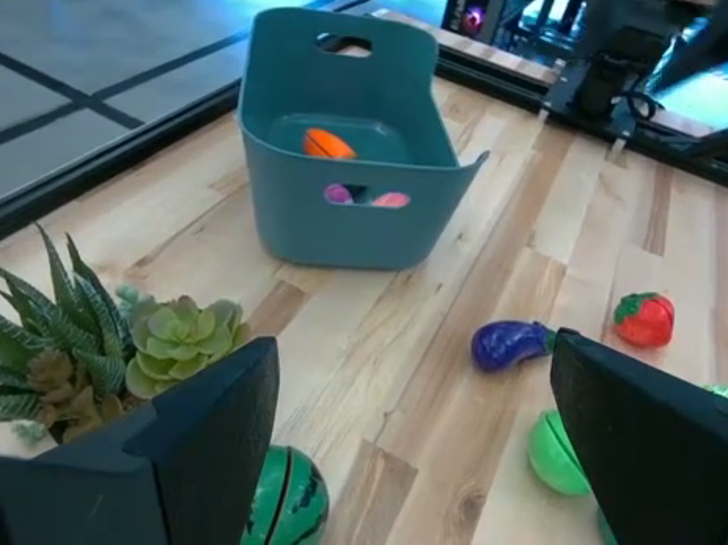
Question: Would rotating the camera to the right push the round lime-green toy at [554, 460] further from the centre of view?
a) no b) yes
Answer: a)

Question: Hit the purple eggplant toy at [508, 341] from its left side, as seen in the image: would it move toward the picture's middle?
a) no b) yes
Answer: a)

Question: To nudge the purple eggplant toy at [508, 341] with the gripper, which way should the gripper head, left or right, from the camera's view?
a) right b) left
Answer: a)

